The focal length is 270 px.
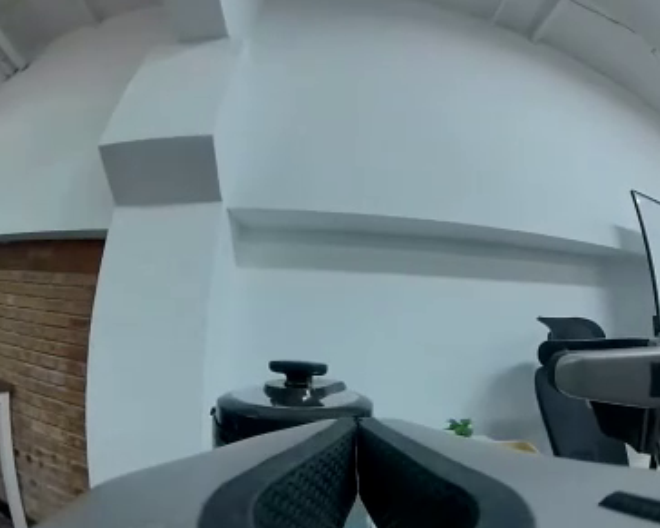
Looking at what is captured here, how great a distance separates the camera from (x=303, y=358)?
0.860 metres

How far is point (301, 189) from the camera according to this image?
85.1 cm

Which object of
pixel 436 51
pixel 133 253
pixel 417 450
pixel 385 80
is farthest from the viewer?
pixel 436 51

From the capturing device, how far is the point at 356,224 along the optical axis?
0.911 meters

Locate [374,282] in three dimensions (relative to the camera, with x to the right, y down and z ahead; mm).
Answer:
(154, 62, 942)

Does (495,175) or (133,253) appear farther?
(495,175)

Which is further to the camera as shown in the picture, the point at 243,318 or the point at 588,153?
the point at 588,153

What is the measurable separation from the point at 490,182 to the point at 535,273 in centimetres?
44.6

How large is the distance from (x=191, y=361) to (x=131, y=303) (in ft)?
0.838

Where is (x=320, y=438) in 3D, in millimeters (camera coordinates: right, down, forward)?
(-4, 61, 85)

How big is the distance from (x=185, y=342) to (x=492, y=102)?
1516mm

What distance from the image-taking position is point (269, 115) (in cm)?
93.6

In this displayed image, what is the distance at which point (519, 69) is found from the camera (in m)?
1.173

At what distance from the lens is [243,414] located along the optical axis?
0.993 ft

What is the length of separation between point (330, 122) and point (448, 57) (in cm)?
80.6

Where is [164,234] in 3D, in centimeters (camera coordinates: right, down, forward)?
(-49.7, -9.2, 76.1)

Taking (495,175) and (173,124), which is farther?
(495,175)

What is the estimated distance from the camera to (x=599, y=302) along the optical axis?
966mm

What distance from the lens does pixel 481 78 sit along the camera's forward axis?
3.606 ft

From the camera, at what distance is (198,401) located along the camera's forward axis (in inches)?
24.78

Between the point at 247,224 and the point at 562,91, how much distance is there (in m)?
1.882

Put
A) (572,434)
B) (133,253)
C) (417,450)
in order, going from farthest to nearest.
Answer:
1. (133,253)
2. (572,434)
3. (417,450)

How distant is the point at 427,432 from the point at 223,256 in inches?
32.48
